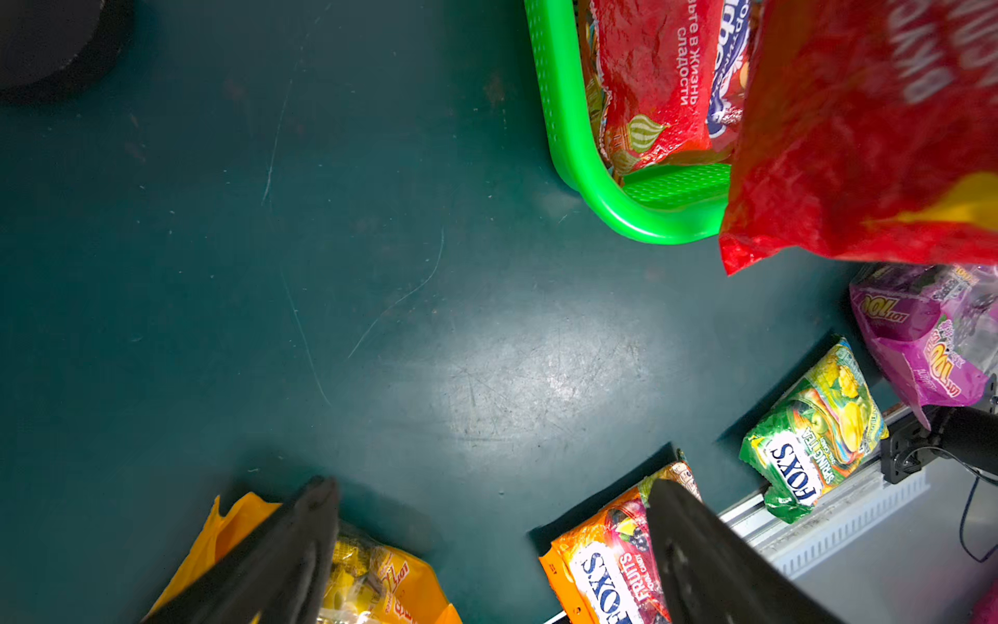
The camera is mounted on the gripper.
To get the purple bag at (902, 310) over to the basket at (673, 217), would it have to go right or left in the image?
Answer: left
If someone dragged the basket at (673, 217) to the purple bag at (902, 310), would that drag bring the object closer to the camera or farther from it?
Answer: farther
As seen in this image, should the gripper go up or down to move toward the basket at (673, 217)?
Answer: up
